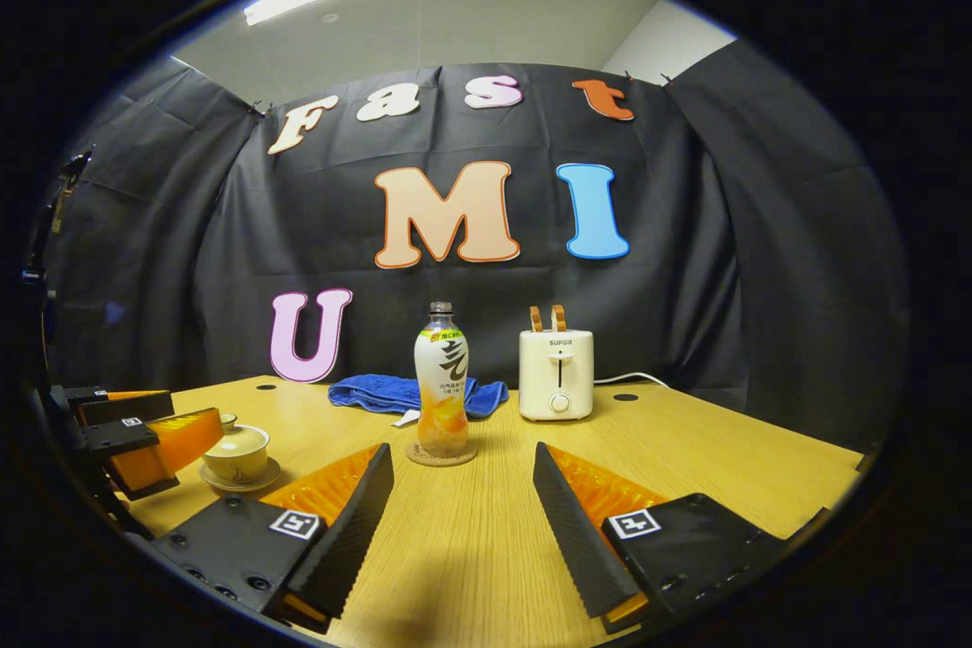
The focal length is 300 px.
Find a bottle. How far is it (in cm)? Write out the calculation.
Position in the image: (439, 351)
Endpoints: (417, 379), (465, 379)
Size in pixels = 465 - 417 = 48 px
Actual size: about 5.6 cm
Distance from the camera = focal length * actual size / size in pixels = 300 * 5.6 / 48 = 35.0 cm
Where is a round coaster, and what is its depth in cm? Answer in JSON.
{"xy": [414, 451], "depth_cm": 35.5}
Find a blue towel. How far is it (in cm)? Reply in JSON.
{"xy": [381, 393], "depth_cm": 57.2}
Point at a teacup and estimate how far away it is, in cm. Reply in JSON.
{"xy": [236, 458], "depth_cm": 17.7}
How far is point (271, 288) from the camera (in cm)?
81.2
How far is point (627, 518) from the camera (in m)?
0.062
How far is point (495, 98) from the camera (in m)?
0.702
